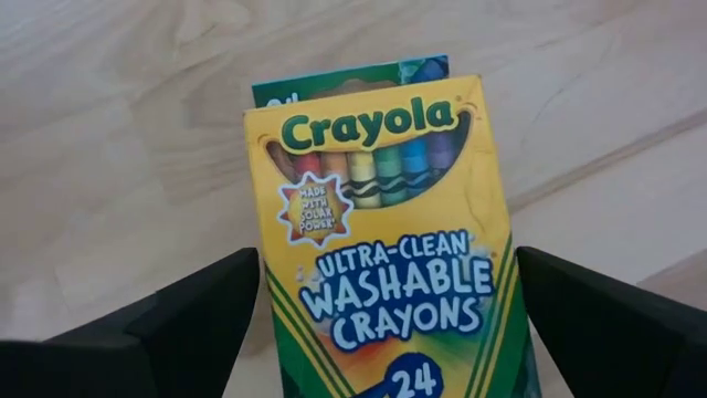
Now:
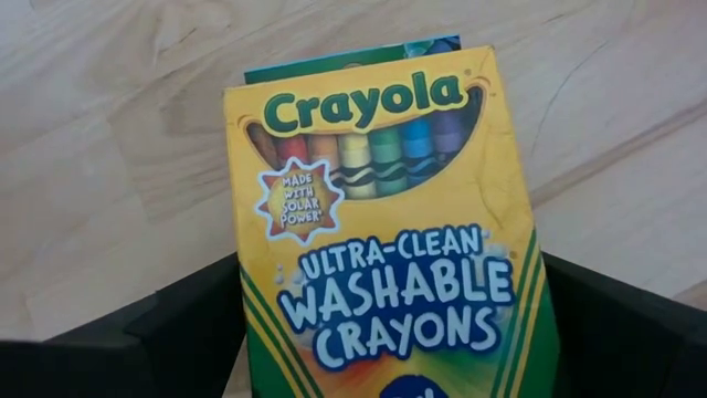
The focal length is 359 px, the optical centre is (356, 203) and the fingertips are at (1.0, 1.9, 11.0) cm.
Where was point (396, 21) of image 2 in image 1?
[402, 34]
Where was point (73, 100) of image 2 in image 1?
[97, 86]
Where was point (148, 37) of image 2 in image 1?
[169, 29]
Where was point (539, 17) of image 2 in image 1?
[531, 42]
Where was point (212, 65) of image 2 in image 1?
[232, 63]
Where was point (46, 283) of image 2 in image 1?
[75, 255]
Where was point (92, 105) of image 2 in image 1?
[114, 92]
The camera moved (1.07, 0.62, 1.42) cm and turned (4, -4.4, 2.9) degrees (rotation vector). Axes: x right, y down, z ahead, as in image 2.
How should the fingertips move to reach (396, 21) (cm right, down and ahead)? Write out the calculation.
In image 1: (402, 34)
Lens distortion: small
With the camera's turn undone = (402, 34) rotated by (-4, 4.4, -2.9) degrees = (421, 59)
Disparity in y = 59 - 21 = 38 px
Pixels from centre = 59 - 203 = -144 px
Depth = (focal length * move down - pixels from centre * move ahead) / disparity = (359 * 0.62 - (-144) * 1.42) / 38 = (222.58 - (-204.48)) / 38 = 427.06 / 38 = 11.2 cm
Right of the camera = (x - centre x) * depth / focal length = (396 - 356) * 11.2 / 359 = 1.2 cm
Down from the camera = (y - centre y) * depth / focal length = (21 - 203) * 11.2 / 359 = -5.7 cm
From the fingertips = (right, down, depth) - fingertips = (1.2, -5.7, 11.2) - (1.0, 1.9, 11.0) = (0.2, -7.6, 0.2) cm
Would closing now pinch that exact spot? no
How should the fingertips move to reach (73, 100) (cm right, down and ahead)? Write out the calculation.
In image 1: (97, 86)
Lens distortion: small
With the camera's turn undone = (97, 86) rotated by (-4, 4.4, -2.9) degrees = (136, 130)
Disparity in x = 136 - 73 = 63 px
Pixels from centre = 136 - 356 = -220 px
Depth = (focal length * move right - pixels from centre * move ahead) / disparity = (359 * 1.07 - (-220) * 1.42) / 63 = (384.13 - (-312.4)) / 63 = 696.53 / 63 = 11.1 cm
Right of the camera = (x - centre x) * depth / focal length = (73 - 356) * 11.1 / 359 = -8.8 cm
Down from the camera = (y - centre y) * depth / focal length = (100 - 203) * 11.1 / 359 = -3.2 cm
From the fingertips = (right, down, depth) - fingertips = (-8.8, -3.2, 11.1) - (1.0, 1.9, 11.0) = (-9.8, -5.1, 0.1) cm
Would closing now pinch that exact spot? no
